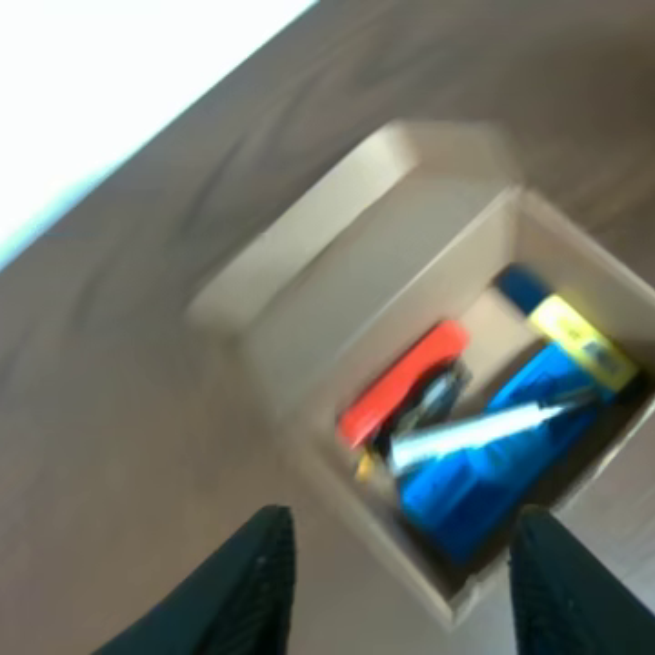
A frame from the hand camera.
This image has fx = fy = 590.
For the fingertips to be even with the box at pixel <375, 262>, the arm must advance 280 mm.
Distance from the claw tips to the yellow highlighter at pixel <552, 315> is estimated at 321 mm.
Laterally, the box at pixel <375, 262> lies away from the gripper tips by 14 mm to the left.
